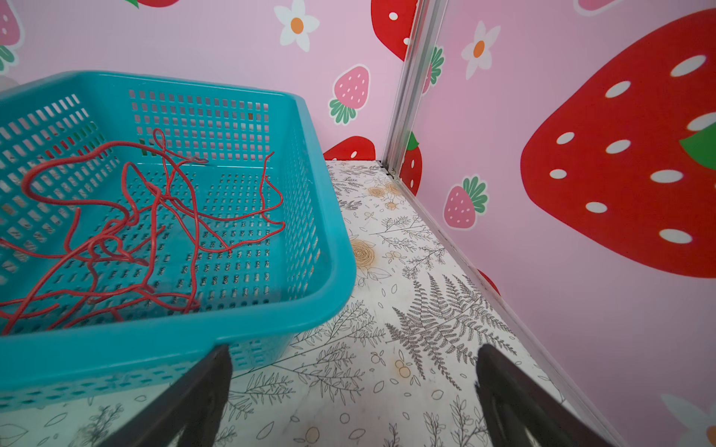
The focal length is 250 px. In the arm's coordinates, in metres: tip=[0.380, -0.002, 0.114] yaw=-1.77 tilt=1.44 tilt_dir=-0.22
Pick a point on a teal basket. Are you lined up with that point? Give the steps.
Teal basket: pixel (272, 289)
Going straight down, the gripper lands: below the picture
Offset right in the picture: about -0.058 m
Offset up in the picture: about 0.104 m
Picture right, in the arm's axes = (cos(yaw), sin(yaw)) = (cos(-1.77), sin(-1.77)) = (-0.198, -0.980)
Picture up, in the arm's axes = (-sin(yaw), cos(yaw)) = (0.980, -0.198)
Move = offset right * picture right + offset up * picture up = -0.058 * (-0.198, -0.980) + 0.104 * (0.980, -0.198) = (0.113, 0.036) m
Goal = tip + move = (0.380, -0.002) + (0.113, 0.036) = (0.493, 0.034) m
Distance to move = sqrt(0.113^2 + 0.036^2) = 0.119 m
Lined up (within 0.02 m)? 0.119 >= 0.02, so no
